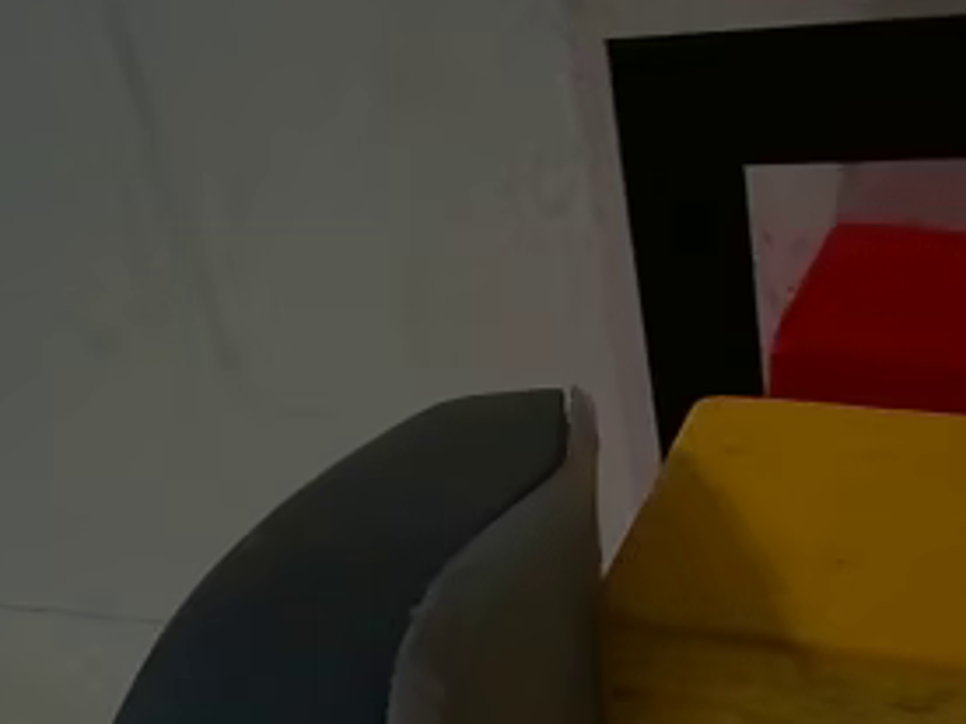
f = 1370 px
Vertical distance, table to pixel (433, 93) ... 0.0 inches
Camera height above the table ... 7.2 inches
